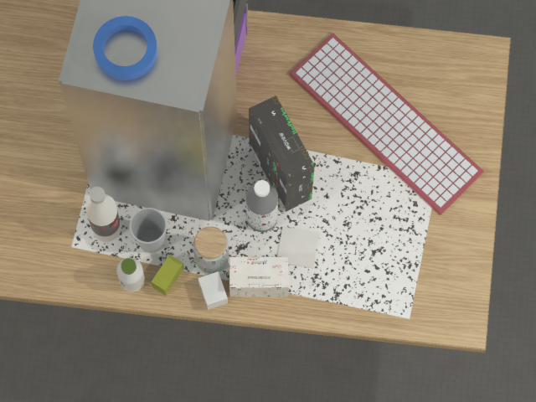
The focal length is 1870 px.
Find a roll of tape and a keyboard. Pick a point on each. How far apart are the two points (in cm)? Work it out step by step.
Roll of tape: at (121, 26), depth ≈ 322.1 cm
Keyboard: at (386, 124), depth ≈ 386.4 cm
Gap across the image ≈ 51.6 cm
Depth gap = 386.4 - 322.1 = 64.3 cm
Total distance = √(gap across the image² + depth gap²) = √(51.6² + 64.3²) = 82.4 cm
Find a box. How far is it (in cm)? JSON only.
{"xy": [280, 153], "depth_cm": 362.7}
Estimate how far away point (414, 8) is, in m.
4.832
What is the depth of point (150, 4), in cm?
325.4
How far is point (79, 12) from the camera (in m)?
3.249
